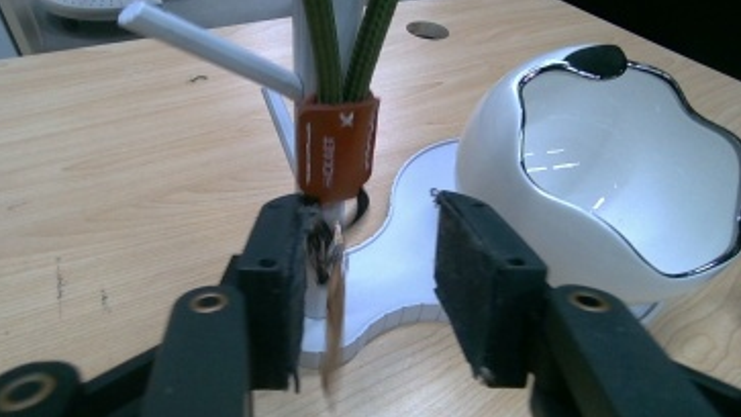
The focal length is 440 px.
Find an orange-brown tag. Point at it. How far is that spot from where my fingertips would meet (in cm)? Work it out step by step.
Where the fingertips would meet: at (364, 234), depth ≈ 11.4 cm
Orange-brown tag: at (337, 127), depth ≈ 13.1 cm
Forward = object depth - fingertip depth = 13.1 - 11.4 = 1.7 cm
Right of the fingertips ≈ -0.6 cm
Down from the fingertips ≈ -3.0 cm
Straight-line distance = √(forward² + right² + down²) = √(1.7² + (-0.6)² + (-3.0)²) = 3.5 cm
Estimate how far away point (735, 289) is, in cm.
26.9
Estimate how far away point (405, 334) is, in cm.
23.2
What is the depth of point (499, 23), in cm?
53.5
